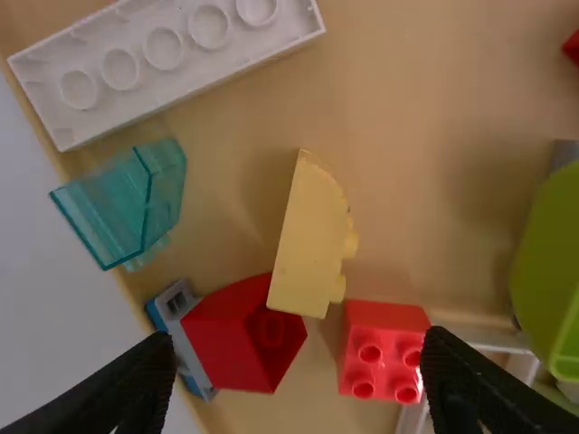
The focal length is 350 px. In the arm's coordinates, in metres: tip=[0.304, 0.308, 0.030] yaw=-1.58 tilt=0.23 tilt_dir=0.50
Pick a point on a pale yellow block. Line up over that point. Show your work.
Pale yellow block: at (318, 235)
Spot straight below the gripper: (306, 310)
Offset right in the picture ≈ 0.004 m
Offset up in the picture ≈ 0.025 m
Picture right, in the arm's axes = (cos(yaw), sin(yaw)) = (cos(-1.58), sin(-1.58)) = (-0.009, -1.000)
Picture up, in the arm's axes = (-sin(yaw), cos(yaw)) = (1.000, -0.009)
Move = offset right * picture right + offset up * picture up = 0.004 * (-0.009, -1.000) + 0.025 * (1.000, -0.009) = (0.025, -0.004) m
Target = tip + move = (0.304, 0.308) + (0.025, -0.004) = (0.329, 0.304) m
Distance to move = sqrt(0.025^2 + (-0.004)^2) = 0.025 m
Already lined up (within 0.02 m)? 0.025 >= 0.02, so no
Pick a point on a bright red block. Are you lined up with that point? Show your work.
Bright red block: at (246, 344)
Spot straight below the gripper: (306, 310)
Offset right in the picture ≈ -0.021 m
Offset up in the picture ≈ -0.016 m
Picture right, in the arm's axes = (cos(yaw), sin(yaw)) = (cos(-1.58), sin(-1.58)) = (-0.009, -1.000)
Picture up, in the arm's axes = (-sin(yaw), cos(yaw)) = (1.000, -0.009)
Move = offset right * picture right + offset up * picture up = -0.021 * (-0.009, -1.000) + (-0.016) * (1.000, -0.009) = (-0.016, 0.021) m
Target = tip + move = (0.304, 0.308) + (-0.016, 0.021) = (0.288, 0.329) m
Distance to move = sqrt((-0.016)^2 + 0.021^2) = 0.026 m
Lined up (within 0.02 m)? 0.026 >= 0.02, so no
